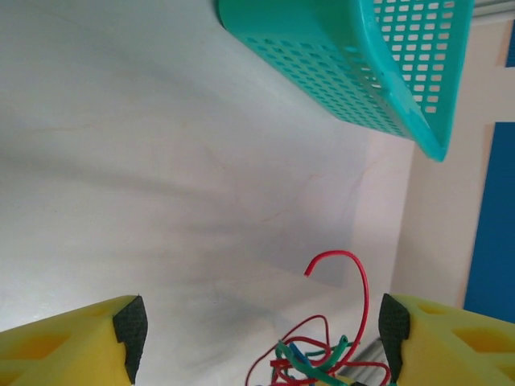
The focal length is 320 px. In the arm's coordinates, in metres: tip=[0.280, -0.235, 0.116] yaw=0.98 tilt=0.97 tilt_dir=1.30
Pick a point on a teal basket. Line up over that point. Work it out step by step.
Teal basket: pixel (380, 62)
Spot straight below the gripper: (95, 244)
Error right in the image ≈ 0.071 m
Error up in the image ≈ 0.080 m
Image right, in the arm's axes = (cos(yaw), sin(yaw)) = (cos(0.98), sin(0.98)) = (0.557, 0.830)
Image up, in the arm's axes = (-sin(yaw), cos(yaw)) = (-0.830, 0.557)
Move = error right · image right + error up · image up = 0.071 · (0.557, 0.830) + 0.080 · (-0.830, 0.557) = (-0.027, 0.103) m
Goal = tip + move = (0.280, -0.235) + (-0.027, 0.103) = (0.253, -0.132) m
Length of the move = √((-0.027)² + 0.103²) = 0.106 m
Lined up already (within 0.02 m)? 0.106 ≥ 0.02, so no
